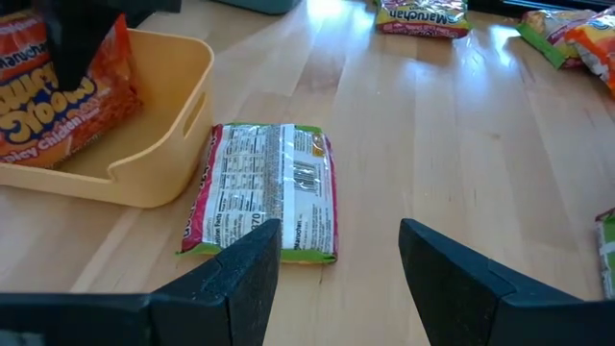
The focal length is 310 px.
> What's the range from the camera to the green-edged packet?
24.0 cm
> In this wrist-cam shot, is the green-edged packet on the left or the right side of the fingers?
left
